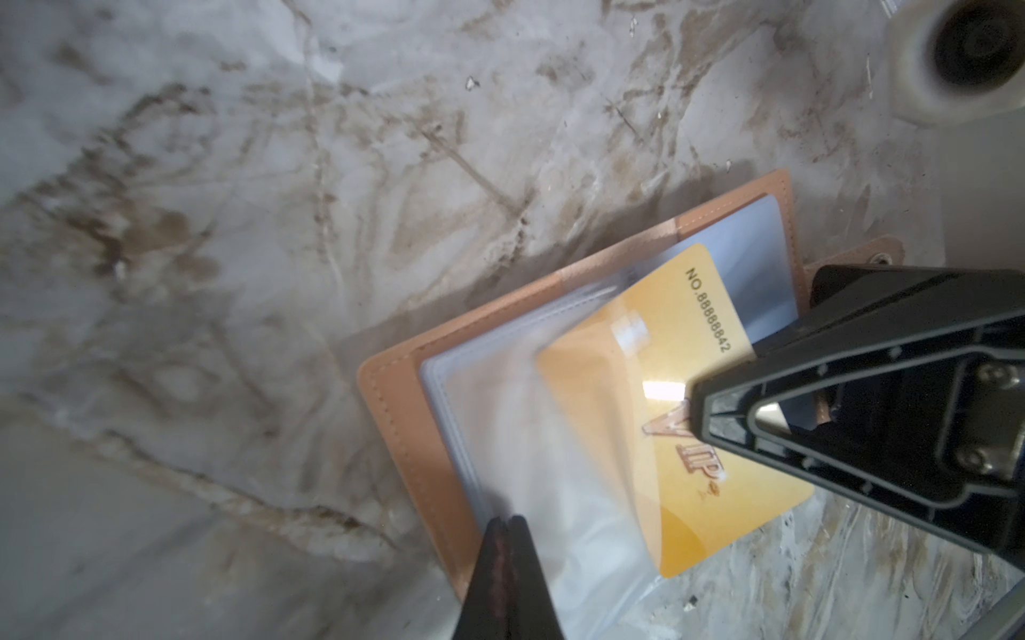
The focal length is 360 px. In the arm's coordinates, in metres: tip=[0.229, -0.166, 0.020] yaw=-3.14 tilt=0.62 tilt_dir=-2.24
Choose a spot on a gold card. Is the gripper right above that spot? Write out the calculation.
Gold card: pixel (638, 444)
Where the gripper would land: (492, 519)
Error right in the picture ≈ 0.038 m
Error up in the picture ≈ 0.020 m
Picture right, in the arm's axes = (cos(yaw), sin(yaw)) = (cos(-3.14), sin(-3.14)) = (-1.000, -0.002)
Picture up, in the arm's axes = (-sin(yaw), cos(yaw)) = (0.002, -1.000)
Move = error right × picture right + error up × picture up = 0.038 × (-1.000, -0.002) + 0.020 × (0.002, -1.000) = (-0.038, -0.020) m
New position = tip + move = (0.229, -0.166) + (-0.038, -0.020) = (0.191, -0.186) m
Length of the move = √((-0.038)² + (-0.020)²) = 0.043 m
Lined up (within 0.02 m)? 0.043 ≥ 0.02, so no
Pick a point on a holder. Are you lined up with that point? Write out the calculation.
Holder: pixel (399, 431)
Where the gripper would land: (492, 519)
Error right in the picture ≈ -0.027 m
Error up in the picture ≈ 0.027 m
Picture right, in the arm's axes = (cos(yaw), sin(yaw)) = (cos(-3.14), sin(-3.14)) = (-1.000, -0.002)
Picture up, in the arm's axes = (-sin(yaw), cos(yaw)) = (0.002, -1.000)
Move = error right × picture right + error up × picture up = -0.027 × (-1.000, -0.002) + 0.027 × (0.002, -1.000) = (0.027, -0.027) m
New position = tip + move = (0.229, -0.166) + (0.027, -0.027) = (0.256, -0.193) m
Length of the move = √(0.027² + (-0.027)²) = 0.038 m
Lined up (within 0.02 m)? 0.038 ≥ 0.02, so no
